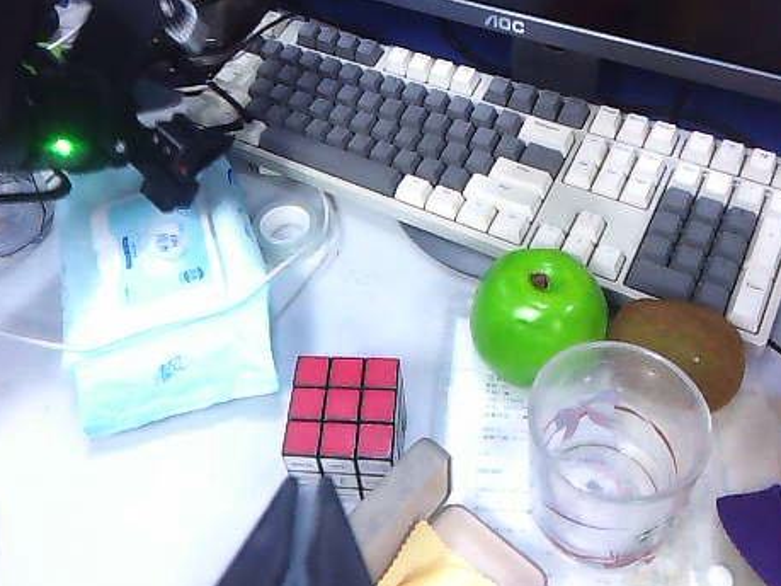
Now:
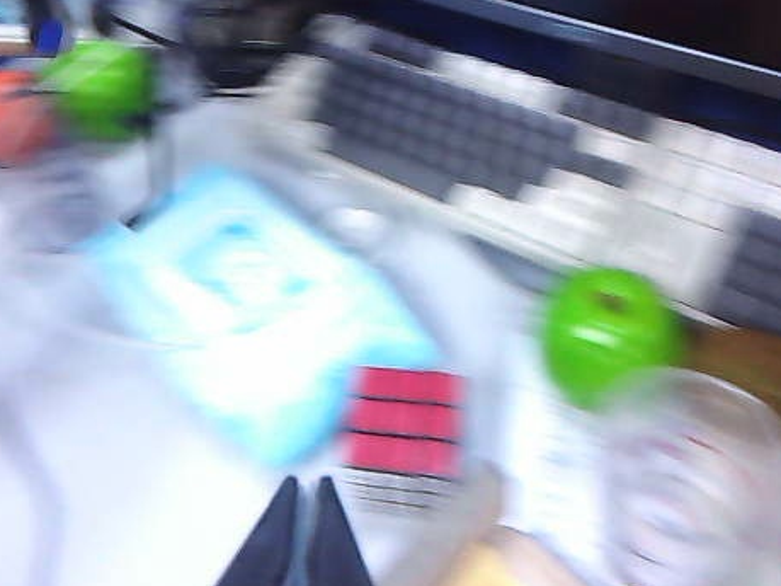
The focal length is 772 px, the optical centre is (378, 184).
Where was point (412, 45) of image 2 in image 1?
[341, 37]
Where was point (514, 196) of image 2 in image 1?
[448, 184]
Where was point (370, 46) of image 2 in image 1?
[298, 39]
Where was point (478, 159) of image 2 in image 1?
[409, 147]
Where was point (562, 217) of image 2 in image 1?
[494, 202]
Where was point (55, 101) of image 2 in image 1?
out of view
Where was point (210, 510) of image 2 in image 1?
[153, 506]
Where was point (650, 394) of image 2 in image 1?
[578, 366]
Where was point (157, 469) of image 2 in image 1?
[98, 469]
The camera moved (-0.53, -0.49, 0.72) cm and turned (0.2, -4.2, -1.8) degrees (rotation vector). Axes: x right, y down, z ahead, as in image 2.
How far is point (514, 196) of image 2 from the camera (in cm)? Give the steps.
Match in image 1: (448, 184)
Lens distortion: small
Without the rotation = (448, 184) rotated by (-0.2, 4.2, 1.8) degrees = (505, 190)
Shift in x = 505 − 514 = -9 px, too small to triangulate
Depth ≈ 51.9 cm
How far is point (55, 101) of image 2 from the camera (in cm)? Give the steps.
Match in image 1: out of view, so can't triangulate
Depth ≈ 60.2 cm
